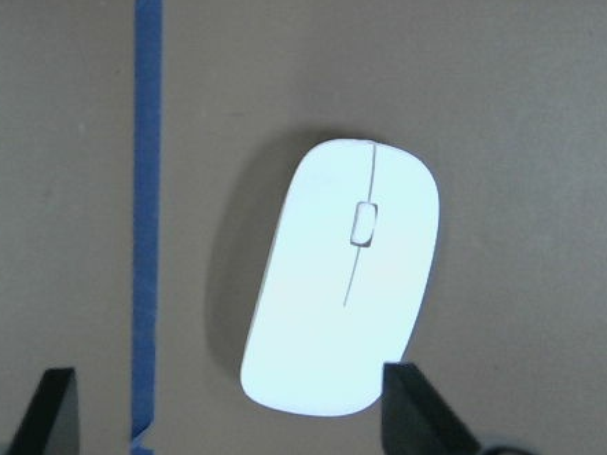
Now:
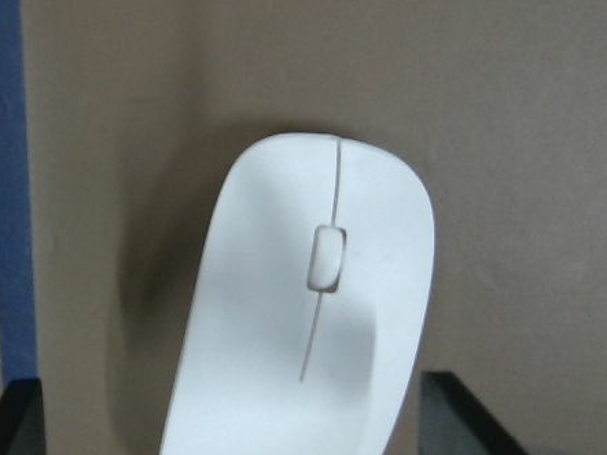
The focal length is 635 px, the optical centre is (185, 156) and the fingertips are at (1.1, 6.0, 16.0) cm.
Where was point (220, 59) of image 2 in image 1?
[294, 86]
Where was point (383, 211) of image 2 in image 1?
[404, 193]
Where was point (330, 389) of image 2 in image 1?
[364, 314]
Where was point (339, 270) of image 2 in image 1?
[372, 232]
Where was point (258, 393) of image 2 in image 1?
[314, 317]
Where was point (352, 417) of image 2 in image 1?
[377, 338]
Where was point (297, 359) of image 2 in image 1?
[341, 292]
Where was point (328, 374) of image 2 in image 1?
[363, 303]
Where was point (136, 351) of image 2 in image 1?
[227, 286]
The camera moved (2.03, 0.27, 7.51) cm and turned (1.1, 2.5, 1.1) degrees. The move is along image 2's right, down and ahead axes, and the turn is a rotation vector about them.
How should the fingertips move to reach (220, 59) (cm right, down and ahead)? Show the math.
Match in image 1: (294, 86)
Lens distortion: small
Without the rotation = (294, 86) rotated by (-1.1, -2.5, -1.1) degrees = (264, 97)
Shift in x = 264 - 220 = 44 px
Pixels from centre = 264 - 185 = 79 px
Depth = (focal length · move right - pixels from centre · move ahead) / shift = (635 · 2.03 - 79 · 7.51) / 44 = (1289.05 - 593.29) / 44 = 695.76 / 44 = 15.8 cm
Right of the camera = (x - centre x) · depth / focal length = (220 - 185) · 15.8 / 635 = 0.9 cm
Down from the camera = (y - centre y) · depth / focal length = (59 - 156) · 15.8 / 635 = -2.4 cm
Offset = (right, down, depth) - fingertips = (0.9, -2.4, 15.8) - (1.1, 6.0, 16.0) = (-0.2, -8.4, -0.2) cm
Is that point where the fingertips would close? no
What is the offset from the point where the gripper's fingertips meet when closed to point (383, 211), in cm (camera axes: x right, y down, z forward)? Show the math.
Match in image 1: (404, 193)
Lens distortion: small, but the parallax is too slight for a reliable depth
Depth by eye ≈ 15.3 cm
Right of the camera = (x - centre x) · depth / focal length = (383 - 185) · 15.3 / 635 = 4.8 cm
Down from the camera = (y - centre y) · depth / focal length = (211 - 156) · 15.3 / 635 = 1.3 cm
Offset = (right, down, depth) - fingertips = (4.8, 1.3, 15.3) - (1.1, 6.0, 16.0) = (3.7, -4.7, -0.7) cm
Is that point where the fingertips would close? no
